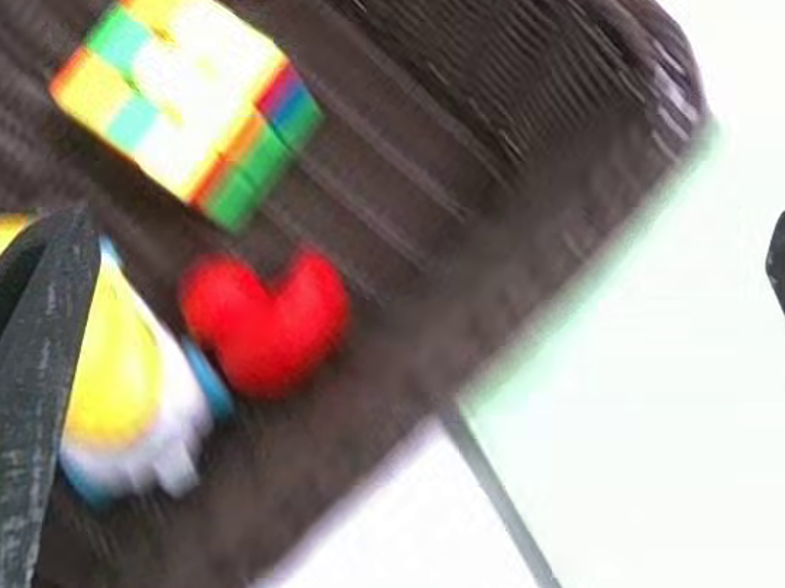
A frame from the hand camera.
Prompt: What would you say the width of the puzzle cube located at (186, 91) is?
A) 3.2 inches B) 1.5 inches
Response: A)

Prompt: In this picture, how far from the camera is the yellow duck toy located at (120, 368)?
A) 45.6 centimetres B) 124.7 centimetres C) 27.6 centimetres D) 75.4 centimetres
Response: C)

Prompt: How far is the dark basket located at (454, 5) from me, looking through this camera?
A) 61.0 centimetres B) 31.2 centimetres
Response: B)

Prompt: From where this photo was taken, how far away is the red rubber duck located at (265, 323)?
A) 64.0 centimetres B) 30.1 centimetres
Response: B)

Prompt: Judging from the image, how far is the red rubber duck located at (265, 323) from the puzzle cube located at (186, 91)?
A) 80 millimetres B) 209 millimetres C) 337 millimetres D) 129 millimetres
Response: A)

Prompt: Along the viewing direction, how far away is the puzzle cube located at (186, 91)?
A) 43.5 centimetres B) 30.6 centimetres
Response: B)

